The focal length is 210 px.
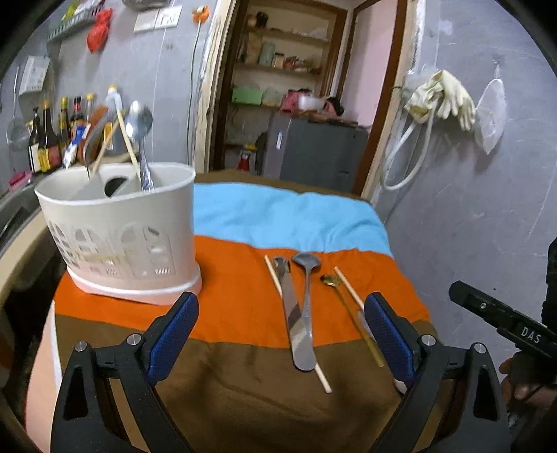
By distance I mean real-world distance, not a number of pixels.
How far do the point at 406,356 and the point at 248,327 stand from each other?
163 mm

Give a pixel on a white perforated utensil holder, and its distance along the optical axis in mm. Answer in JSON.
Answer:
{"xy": [122, 237], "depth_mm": 135}

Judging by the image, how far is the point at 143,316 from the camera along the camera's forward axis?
172 mm

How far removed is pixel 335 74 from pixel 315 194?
1.75 m

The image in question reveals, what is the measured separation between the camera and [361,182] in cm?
91.2

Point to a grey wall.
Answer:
(487, 209)

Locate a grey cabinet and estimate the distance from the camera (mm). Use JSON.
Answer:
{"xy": [313, 150], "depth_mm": 1076}

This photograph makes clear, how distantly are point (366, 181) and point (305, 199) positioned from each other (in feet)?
1.97

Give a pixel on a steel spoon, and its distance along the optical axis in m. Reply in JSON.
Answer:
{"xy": [306, 279], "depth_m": 0.257}

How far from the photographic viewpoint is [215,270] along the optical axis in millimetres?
248

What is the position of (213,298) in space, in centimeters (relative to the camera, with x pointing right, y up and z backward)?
(-7.2, -6.8, -21.6)

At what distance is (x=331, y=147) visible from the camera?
1.09 meters

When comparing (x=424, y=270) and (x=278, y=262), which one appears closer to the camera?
(x=278, y=262)

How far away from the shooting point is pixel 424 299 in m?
0.64

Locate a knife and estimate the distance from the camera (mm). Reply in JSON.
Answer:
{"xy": [296, 324], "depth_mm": 204}

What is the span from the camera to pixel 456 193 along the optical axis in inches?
20.79

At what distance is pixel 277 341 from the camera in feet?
0.61

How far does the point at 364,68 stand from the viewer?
1.08 metres

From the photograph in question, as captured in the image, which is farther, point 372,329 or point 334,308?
point 334,308

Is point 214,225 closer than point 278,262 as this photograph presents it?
No

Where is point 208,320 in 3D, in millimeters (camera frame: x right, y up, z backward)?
(-70, -84, -192)

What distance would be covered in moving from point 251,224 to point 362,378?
26.2cm

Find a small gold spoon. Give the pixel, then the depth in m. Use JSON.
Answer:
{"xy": [331, 281], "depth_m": 0.271}
